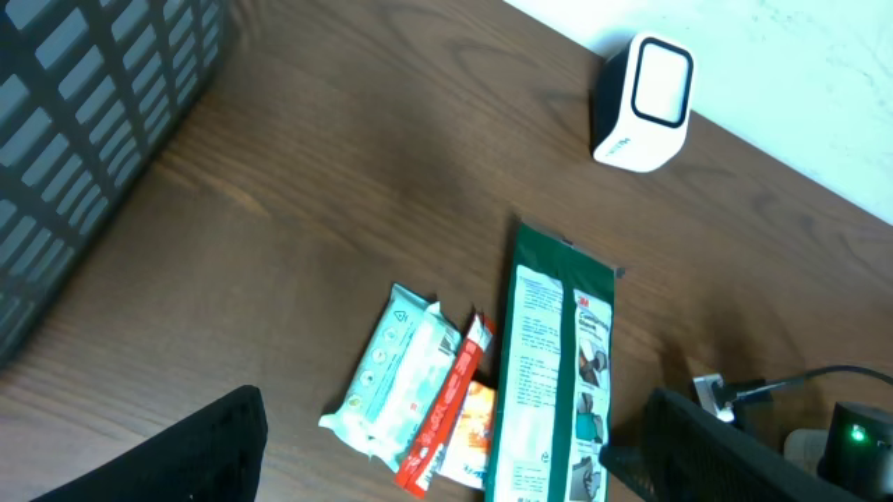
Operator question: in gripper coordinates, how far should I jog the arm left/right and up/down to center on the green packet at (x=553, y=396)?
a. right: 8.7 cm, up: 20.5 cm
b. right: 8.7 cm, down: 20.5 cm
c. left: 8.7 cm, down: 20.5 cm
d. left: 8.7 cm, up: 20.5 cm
b
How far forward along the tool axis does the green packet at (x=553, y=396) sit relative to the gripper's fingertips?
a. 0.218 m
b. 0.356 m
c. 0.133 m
a
